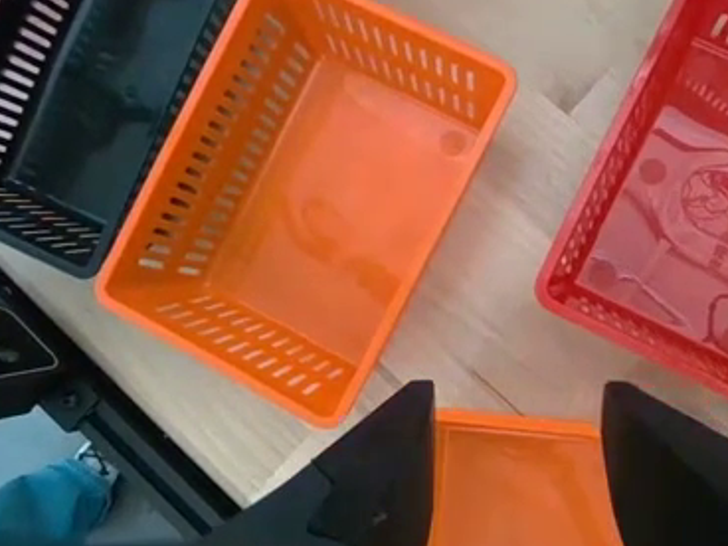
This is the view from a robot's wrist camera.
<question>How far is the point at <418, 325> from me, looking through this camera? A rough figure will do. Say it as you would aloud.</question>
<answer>Twelve inches.</answer>
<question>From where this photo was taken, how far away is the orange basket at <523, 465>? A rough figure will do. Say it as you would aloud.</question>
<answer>Eleven inches.</answer>
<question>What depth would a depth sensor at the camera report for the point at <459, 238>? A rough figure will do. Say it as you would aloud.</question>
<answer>Eleven inches.</answer>
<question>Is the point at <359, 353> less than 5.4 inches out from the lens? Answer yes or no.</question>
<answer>No.</answer>
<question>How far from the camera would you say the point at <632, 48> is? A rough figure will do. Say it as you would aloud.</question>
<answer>Eleven inches.</answer>
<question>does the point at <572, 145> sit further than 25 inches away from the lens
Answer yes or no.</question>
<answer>No.</answer>
